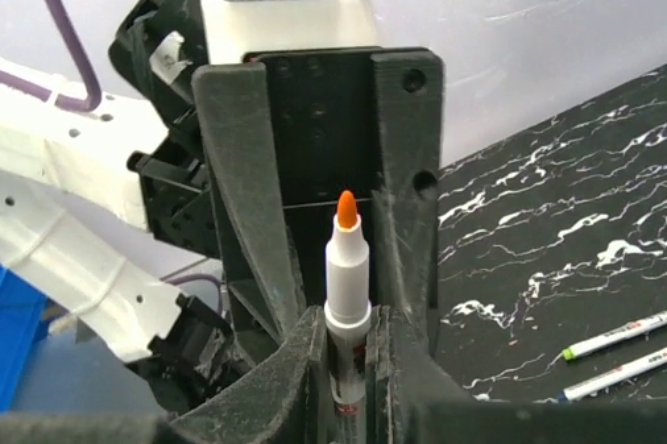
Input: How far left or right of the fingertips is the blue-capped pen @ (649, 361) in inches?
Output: 8.4 inches to the right
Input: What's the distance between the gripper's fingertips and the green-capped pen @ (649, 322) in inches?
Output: 15.1 inches
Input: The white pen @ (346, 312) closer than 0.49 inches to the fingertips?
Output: No
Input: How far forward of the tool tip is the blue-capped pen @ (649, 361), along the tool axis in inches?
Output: 5.1 inches
